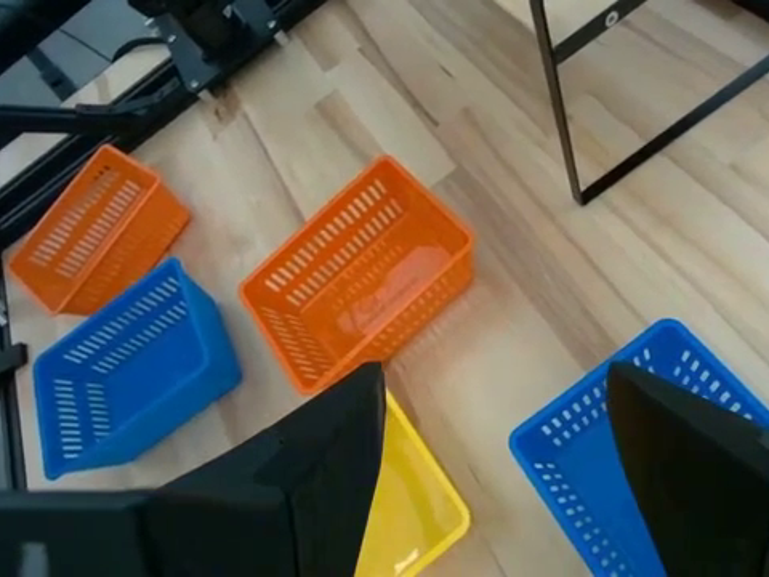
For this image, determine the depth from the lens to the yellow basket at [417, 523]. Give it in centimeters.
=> Maybe 33.5 cm.
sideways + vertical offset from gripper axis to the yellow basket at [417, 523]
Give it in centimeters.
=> Just 3.4 cm to the left and 20.2 cm down.
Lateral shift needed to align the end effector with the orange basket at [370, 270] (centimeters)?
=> It's 7.8 cm to the left.
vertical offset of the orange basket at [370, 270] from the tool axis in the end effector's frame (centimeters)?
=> For the arm to point straight at the orange basket at [370, 270], its up/down shift in the gripper's own frame is 7.7 cm down.
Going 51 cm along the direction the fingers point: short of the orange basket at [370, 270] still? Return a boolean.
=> false
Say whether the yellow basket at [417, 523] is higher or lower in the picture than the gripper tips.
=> In the picture, the yellow basket at [417, 523] appears lower than the gripper tips.
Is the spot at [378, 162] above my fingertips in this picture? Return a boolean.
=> True.
